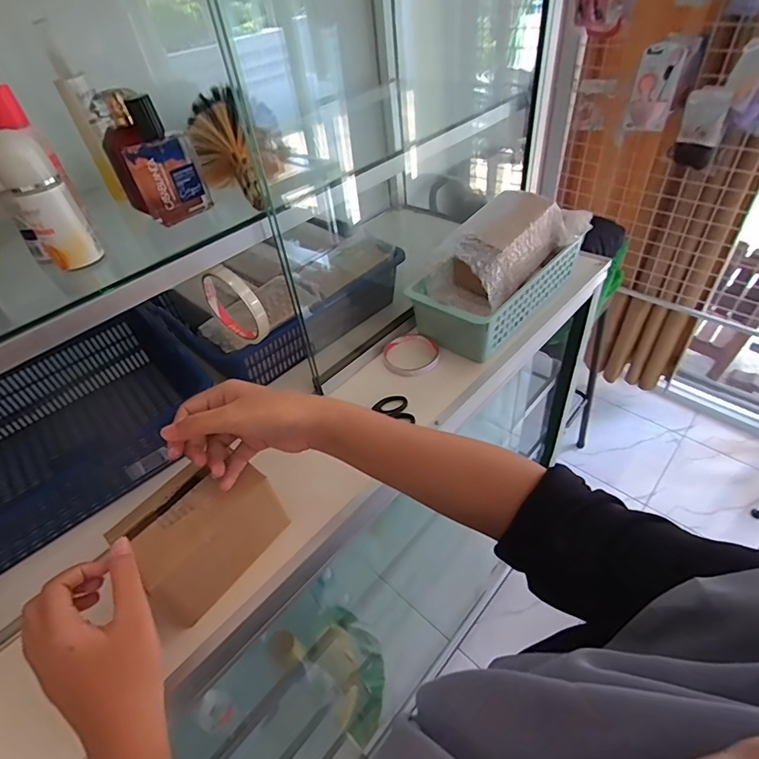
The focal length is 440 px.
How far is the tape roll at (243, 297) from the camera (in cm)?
46.6
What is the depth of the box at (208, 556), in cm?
40.9
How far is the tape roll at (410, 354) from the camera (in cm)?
63.5
